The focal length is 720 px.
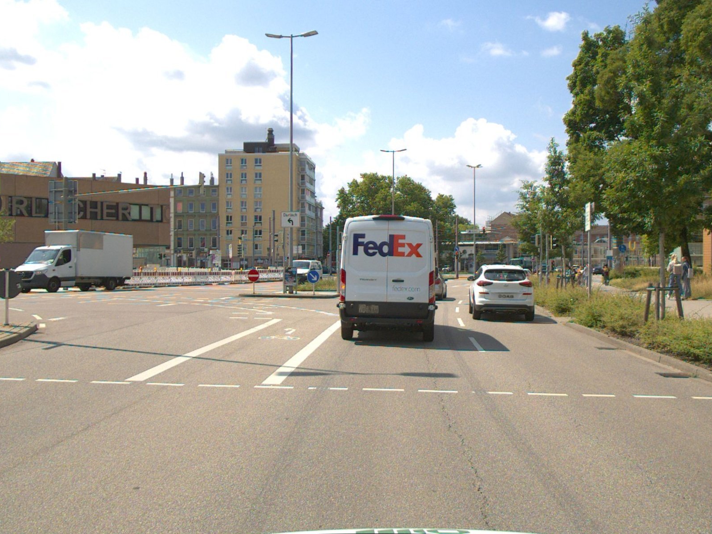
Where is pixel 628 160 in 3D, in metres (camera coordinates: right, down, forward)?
(5.58, -2.07, 14.56)

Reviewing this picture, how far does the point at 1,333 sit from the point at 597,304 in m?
14.2

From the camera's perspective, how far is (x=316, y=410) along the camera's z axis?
7.75 m

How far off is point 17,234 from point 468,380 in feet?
163

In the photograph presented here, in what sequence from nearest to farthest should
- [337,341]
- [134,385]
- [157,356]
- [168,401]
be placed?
[168,401] → [134,385] → [157,356] → [337,341]

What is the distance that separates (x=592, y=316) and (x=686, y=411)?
11264 mm

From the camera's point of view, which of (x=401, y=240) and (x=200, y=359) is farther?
(x=401, y=240)

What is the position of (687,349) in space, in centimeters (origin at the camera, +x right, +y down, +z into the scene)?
(562, 134, 1205)

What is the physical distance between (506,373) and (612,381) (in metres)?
1.53

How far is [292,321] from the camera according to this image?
64.6 feet

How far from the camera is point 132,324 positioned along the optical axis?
17911mm

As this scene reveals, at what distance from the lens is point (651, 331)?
14.1m

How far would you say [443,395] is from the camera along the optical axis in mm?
8754

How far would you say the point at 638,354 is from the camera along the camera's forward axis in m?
13.4

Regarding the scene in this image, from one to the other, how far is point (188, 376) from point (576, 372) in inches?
229

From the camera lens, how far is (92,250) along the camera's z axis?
38012 mm

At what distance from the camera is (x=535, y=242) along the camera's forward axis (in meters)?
37.2

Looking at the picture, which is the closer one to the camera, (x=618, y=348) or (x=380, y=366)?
(x=380, y=366)

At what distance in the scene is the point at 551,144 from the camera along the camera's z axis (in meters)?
27.2

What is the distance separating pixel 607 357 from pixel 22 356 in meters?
10.0

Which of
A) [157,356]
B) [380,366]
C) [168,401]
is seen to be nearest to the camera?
[168,401]

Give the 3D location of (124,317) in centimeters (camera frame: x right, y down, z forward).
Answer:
(-642, 132, 2012)

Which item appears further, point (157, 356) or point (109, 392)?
point (157, 356)
